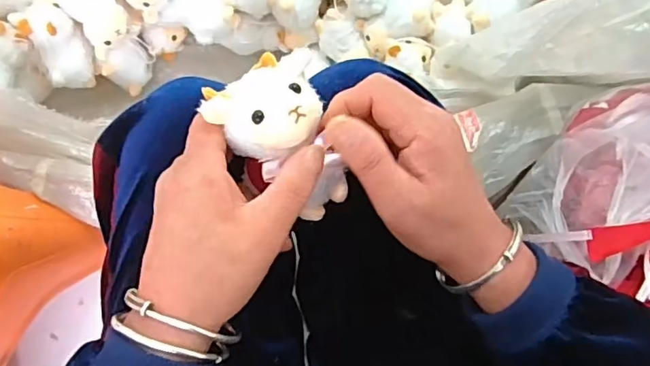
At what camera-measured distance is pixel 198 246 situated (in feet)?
0.933

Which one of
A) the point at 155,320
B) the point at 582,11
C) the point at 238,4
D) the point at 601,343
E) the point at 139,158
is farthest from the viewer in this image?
the point at 238,4

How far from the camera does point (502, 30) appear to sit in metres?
0.568

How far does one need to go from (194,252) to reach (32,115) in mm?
428

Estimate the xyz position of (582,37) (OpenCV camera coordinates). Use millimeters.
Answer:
(254, -143, 531)

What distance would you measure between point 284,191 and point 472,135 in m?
0.383

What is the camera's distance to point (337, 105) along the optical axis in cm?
31.8

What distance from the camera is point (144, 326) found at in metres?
0.281

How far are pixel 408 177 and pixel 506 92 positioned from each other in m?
0.403

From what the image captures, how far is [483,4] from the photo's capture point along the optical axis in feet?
2.254

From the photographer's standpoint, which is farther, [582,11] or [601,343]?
[582,11]

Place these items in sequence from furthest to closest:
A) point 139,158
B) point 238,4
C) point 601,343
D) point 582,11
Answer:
1. point 238,4
2. point 582,11
3. point 139,158
4. point 601,343

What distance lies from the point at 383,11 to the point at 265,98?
46.6cm

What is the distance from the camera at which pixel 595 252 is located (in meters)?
0.524

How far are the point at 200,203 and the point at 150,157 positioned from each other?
0.314 feet

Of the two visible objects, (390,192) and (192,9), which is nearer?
(390,192)

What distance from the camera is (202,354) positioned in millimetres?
287

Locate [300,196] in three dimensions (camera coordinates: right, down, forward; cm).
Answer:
(-1.4, 0.8, 29.8)

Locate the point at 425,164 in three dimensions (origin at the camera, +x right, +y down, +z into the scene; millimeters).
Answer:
(56, -10, 299)

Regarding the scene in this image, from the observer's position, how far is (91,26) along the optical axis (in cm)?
67.4

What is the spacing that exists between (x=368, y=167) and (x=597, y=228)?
34.0 centimetres

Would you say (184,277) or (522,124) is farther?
(522,124)

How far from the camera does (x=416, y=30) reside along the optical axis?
0.717 m
